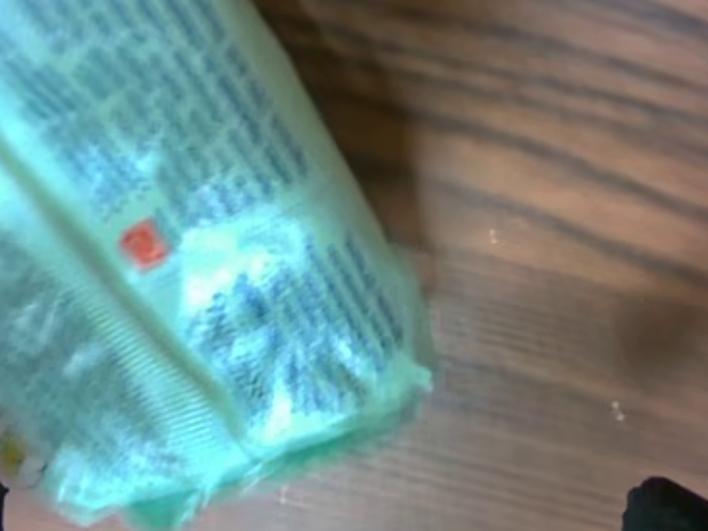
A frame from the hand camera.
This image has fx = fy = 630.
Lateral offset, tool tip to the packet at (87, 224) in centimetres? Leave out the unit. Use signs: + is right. -2.9
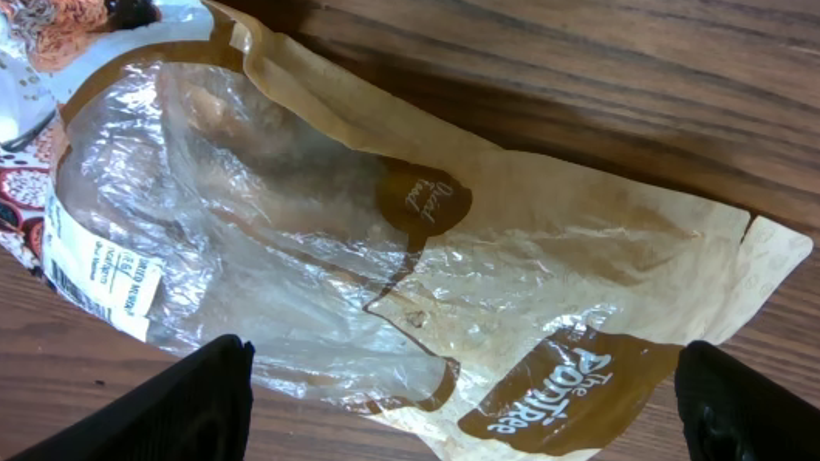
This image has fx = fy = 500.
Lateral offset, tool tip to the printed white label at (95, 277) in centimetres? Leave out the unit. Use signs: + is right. -10.5
